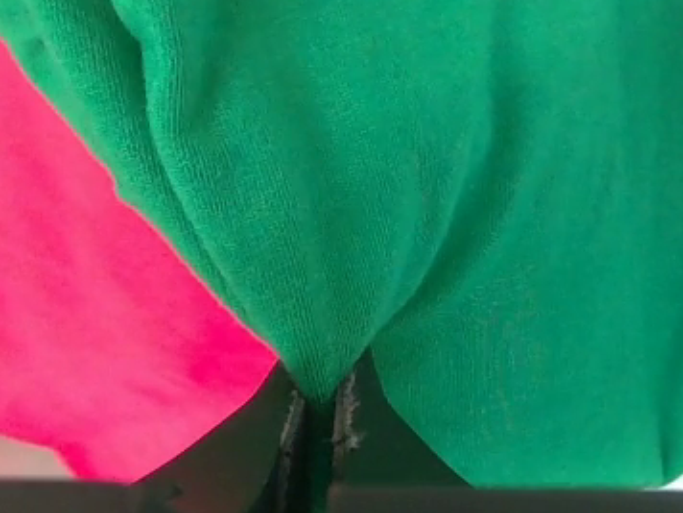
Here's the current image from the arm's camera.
Farther one, the spot at pixel (369, 54) or the spot at pixel (543, 87)? The spot at pixel (543, 87).
Farther one, the spot at pixel (20, 289) or the green shirt at (515, 79)? The spot at pixel (20, 289).
Farther one, the spot at pixel (561, 6) or the spot at pixel (338, 460)? The spot at pixel (561, 6).
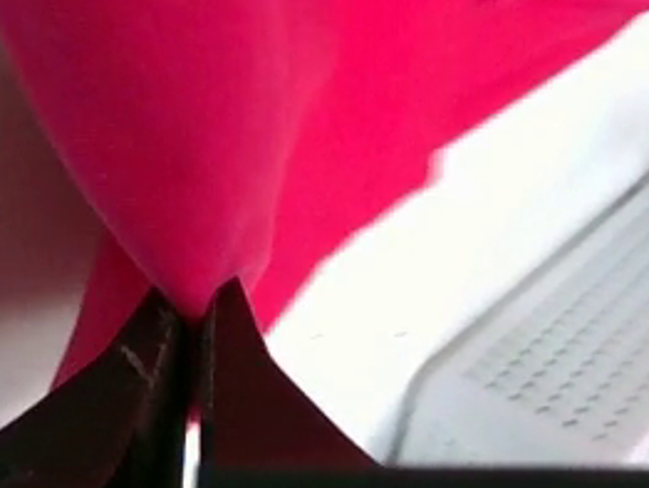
Farther one, the spot at pixel (206, 392) or the spot at pixel (229, 110)? The spot at pixel (229, 110).
Farther one, the spot at pixel (350, 30) or the white basket at (637, 318)? The white basket at (637, 318).
Farther one, the spot at pixel (476, 107) or the spot at pixel (432, 400)? The spot at pixel (432, 400).
